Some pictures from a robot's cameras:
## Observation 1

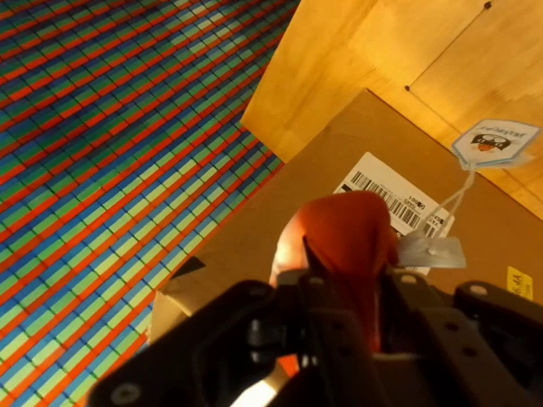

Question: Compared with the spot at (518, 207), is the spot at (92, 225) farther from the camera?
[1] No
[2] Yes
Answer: [2]

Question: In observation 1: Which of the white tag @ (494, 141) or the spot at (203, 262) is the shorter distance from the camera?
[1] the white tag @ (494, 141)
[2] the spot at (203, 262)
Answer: [2]

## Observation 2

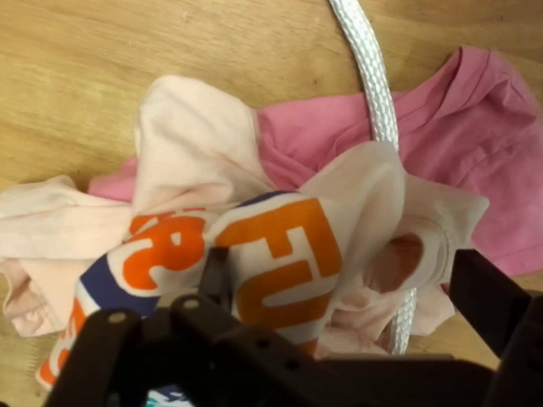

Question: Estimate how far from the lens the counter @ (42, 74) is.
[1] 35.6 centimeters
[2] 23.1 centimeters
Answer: [2]

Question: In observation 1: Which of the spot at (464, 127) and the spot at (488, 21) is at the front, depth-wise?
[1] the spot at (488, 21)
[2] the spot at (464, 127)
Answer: [1]

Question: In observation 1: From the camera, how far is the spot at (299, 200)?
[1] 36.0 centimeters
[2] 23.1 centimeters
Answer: [1]

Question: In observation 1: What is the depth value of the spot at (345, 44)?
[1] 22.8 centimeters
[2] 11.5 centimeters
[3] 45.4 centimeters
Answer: [3]

